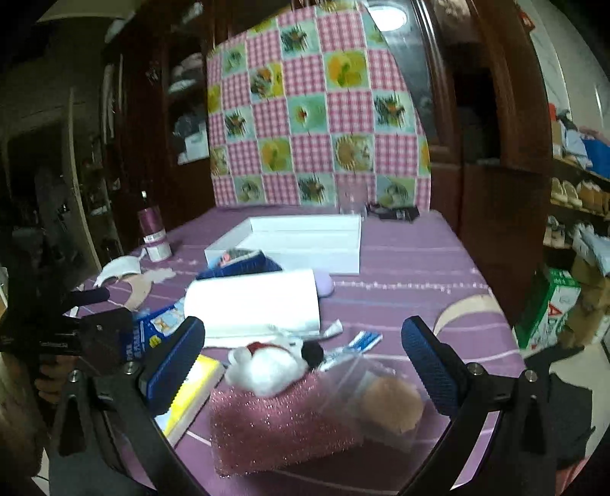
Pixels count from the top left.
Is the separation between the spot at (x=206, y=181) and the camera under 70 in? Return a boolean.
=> true
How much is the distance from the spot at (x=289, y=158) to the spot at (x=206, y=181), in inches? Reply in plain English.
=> The spot at (x=206, y=181) lies at a distance from the spot at (x=289, y=158) of about 15.5 in.
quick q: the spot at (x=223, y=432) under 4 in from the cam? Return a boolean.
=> false
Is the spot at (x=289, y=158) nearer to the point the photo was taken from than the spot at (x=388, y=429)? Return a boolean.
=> false
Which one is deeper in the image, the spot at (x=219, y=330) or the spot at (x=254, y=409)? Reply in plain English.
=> Of the spot at (x=254, y=409) and the spot at (x=219, y=330), the more remote from the camera is the spot at (x=219, y=330).
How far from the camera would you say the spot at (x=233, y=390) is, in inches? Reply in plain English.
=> The estimated depth of the spot at (x=233, y=390) from the camera is 6.2 in.
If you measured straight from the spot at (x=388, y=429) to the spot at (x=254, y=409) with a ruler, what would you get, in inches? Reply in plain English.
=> Measured in 3D, the distance from the spot at (x=388, y=429) to the spot at (x=254, y=409) is 3.9 in.
